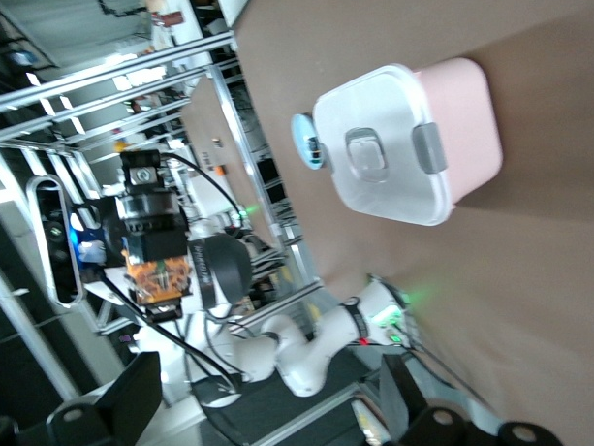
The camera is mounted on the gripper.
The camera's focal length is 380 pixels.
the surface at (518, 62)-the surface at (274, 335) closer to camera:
surface at (518, 62)
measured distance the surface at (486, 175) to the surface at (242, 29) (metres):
1.129
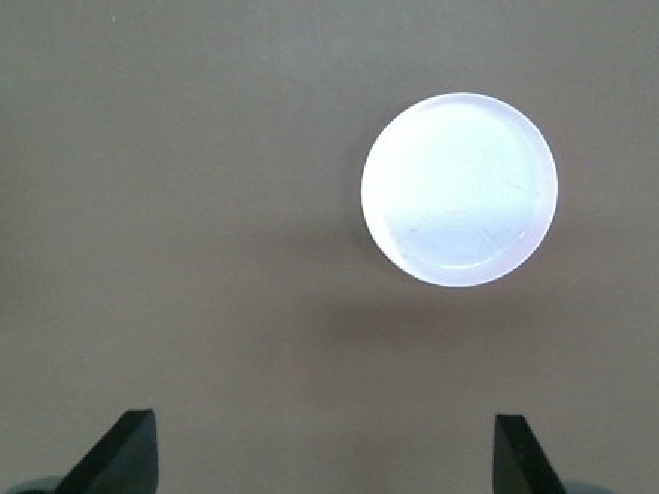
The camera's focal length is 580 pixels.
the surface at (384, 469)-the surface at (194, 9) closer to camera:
surface at (194, 9)
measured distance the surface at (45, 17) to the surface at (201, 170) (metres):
0.207
